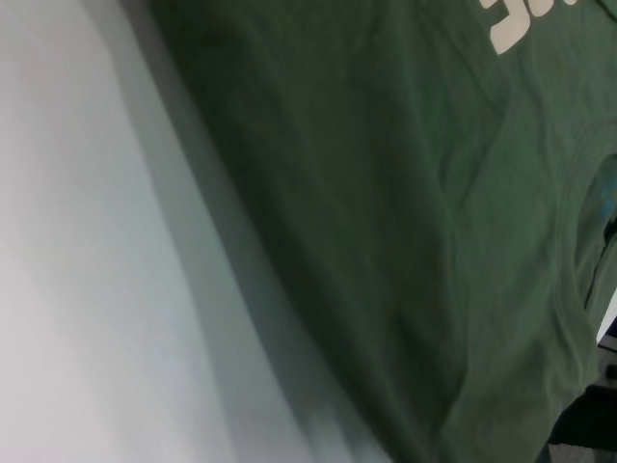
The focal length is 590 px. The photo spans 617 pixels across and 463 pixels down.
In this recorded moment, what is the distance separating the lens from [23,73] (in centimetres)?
13.2

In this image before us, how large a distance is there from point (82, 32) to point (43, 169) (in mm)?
35

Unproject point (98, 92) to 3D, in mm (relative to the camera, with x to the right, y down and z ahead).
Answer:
(-49, -35, 144)

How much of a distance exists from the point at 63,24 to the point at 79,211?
44 millimetres

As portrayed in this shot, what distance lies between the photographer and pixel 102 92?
0.474 feet

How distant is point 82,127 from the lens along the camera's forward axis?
0.141 meters

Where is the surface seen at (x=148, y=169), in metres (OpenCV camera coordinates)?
(-0.040, -0.017, 0.153)

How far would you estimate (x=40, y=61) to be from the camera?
135mm

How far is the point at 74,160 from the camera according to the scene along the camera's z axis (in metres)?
0.140

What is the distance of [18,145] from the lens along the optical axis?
0.131 meters

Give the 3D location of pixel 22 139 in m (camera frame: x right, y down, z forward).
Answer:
(-0.062, -0.021, 0.132)

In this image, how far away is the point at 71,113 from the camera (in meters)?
0.139

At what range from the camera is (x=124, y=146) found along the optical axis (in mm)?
149

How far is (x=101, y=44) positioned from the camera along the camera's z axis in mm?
145
